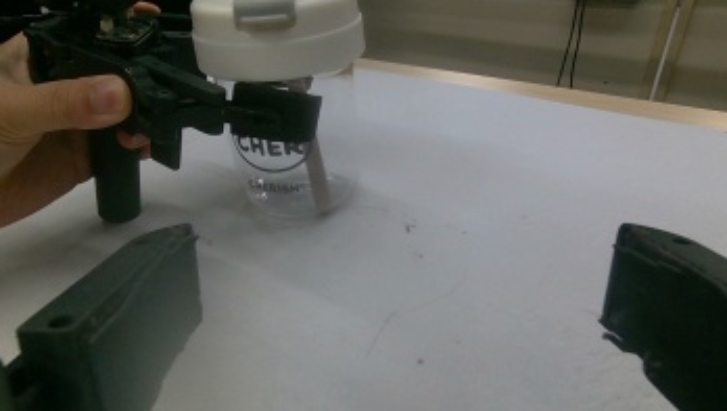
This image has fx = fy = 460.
**Question:** For this image, determine the depth of the surface at (343,103). Use a full sentence.
**Answer:** By my estimate, the surface at (343,103) is 234 mm from the camera.

**Question:** What's the range from the camera to the surface at (414,295)? Use a full sentence.
**Answer:** Seen from the camera, the surface at (414,295) lies at a depth of 203 mm.

**Question:** What distance is the surface at (274,207) from the camera at? Use a full sentence.
**Answer:** The surface at (274,207) lies at roughly 251 mm from the camera.

**Question:** Looking at this photo, is the surface at (306,332) farther from the camera than the surface at (120,243)? Reply YES or NO.
**Answer:** NO

**Question:** Quick one: depth of the surface at (502,55)? Use a full sentence.
**Answer:** From the lens, the surface at (502,55) is about 1464 mm away.

**Question:** What is the depth value of the surface at (487,313)? Use a full sentence.
**Answer:** Looking through the camera, the surface at (487,313) is about 192 mm away.

**Question:** Let me check the distance from the surface at (414,295) to the surface at (306,332). Use a full sentence.
**Answer:** The direct distance between the surface at (414,295) and the surface at (306,332) works out to 51 mm.

